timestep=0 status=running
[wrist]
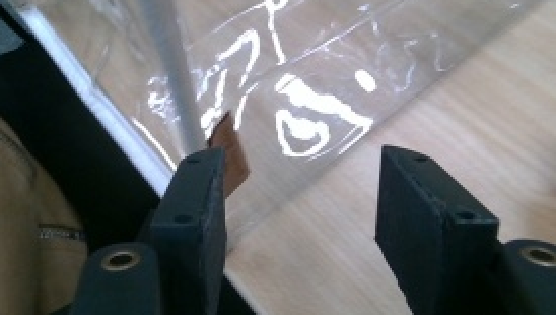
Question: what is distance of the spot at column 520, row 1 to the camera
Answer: Approximately 9.0 inches

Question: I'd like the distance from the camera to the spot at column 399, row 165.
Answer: Approximately 3.6 inches

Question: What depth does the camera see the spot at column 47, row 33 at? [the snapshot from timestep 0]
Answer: Approximately 9.7 inches

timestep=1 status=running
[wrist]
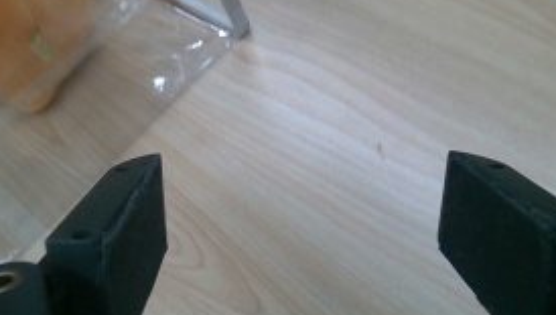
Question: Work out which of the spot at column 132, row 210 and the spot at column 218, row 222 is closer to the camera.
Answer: The spot at column 132, row 210

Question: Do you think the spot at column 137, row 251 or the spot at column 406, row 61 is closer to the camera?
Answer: The spot at column 137, row 251

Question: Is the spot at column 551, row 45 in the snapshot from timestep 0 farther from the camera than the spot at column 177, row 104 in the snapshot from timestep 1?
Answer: No

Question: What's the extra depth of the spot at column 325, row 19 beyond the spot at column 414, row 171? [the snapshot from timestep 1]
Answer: Approximately 2.0 inches

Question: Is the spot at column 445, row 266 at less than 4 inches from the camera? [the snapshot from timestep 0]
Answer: Yes

